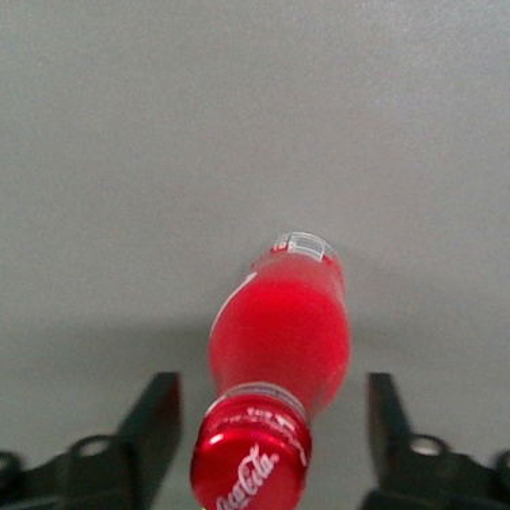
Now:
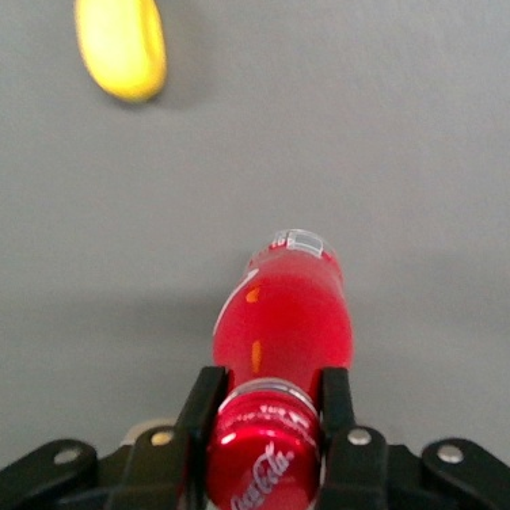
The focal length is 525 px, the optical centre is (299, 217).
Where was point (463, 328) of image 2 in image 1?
[429, 210]
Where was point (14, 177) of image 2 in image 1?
out of view
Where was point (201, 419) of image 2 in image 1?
on the gripper
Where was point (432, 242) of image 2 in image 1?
[381, 82]
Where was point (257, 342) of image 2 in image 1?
moved
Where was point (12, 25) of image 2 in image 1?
out of view
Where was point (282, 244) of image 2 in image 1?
moved
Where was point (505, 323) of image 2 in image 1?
[488, 201]
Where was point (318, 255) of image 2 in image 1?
moved
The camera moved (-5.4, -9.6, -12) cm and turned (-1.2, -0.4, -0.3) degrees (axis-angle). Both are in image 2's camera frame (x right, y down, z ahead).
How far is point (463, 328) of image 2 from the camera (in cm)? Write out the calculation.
Same point in image 1: (429, 210)
Lens distortion: small
Corrected for the turn = (429, 210) rotated by (1.2, 0.4, 0.3) degrees = (433, 200)
Parallax in y = 200 - 328 = -128 px
Pixels from centre = 200 - 217 = -17 px
Depth = (focal length · move down - pixels from centre · move ahead) / parallax = (525 · (-9.6) - (-17) · (-12)) / (-128) = (-5040 - 204) / (-128) = -5244 / (-128) = 41.0 cm
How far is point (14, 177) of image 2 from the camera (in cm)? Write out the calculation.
Same point in image 1: out of view, so can't triangulate
Depth ≈ 39.7 cm
